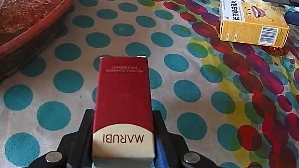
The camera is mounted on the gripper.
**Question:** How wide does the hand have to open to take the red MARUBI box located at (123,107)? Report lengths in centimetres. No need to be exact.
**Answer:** 3

